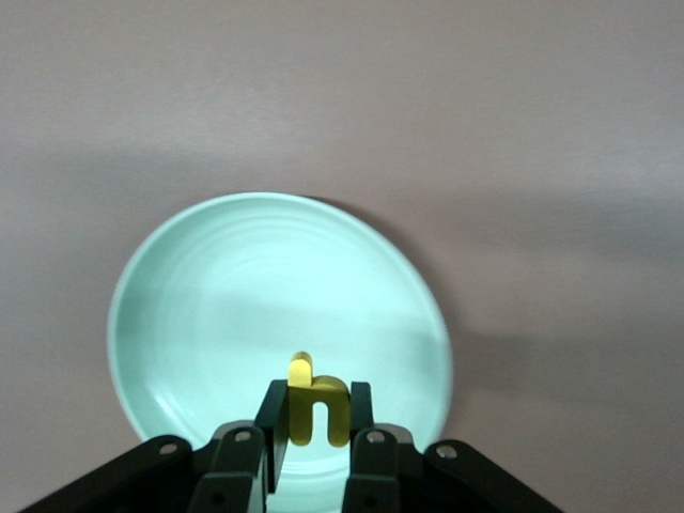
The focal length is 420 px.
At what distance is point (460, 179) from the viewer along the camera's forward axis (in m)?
0.226

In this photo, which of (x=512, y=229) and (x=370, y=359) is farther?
(x=370, y=359)

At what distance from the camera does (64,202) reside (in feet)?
0.872

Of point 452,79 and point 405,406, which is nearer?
point 452,79

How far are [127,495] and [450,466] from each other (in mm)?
77

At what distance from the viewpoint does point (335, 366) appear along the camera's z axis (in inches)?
9.96

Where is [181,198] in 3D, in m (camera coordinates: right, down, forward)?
(-0.101, -0.038, 0.253)

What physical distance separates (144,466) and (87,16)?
259mm

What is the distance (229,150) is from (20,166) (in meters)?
0.143

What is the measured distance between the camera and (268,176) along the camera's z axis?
0.794 ft

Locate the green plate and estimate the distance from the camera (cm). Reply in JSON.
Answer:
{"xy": [214, 300], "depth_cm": 25.7}

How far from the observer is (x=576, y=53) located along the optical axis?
0.676ft

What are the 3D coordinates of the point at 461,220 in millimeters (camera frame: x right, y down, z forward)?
(64, -22, 230)

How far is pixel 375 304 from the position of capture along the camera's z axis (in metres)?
0.241

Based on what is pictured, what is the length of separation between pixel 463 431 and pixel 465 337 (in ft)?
0.201

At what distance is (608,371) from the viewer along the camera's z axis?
0.234 meters

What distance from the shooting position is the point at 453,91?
0.218m
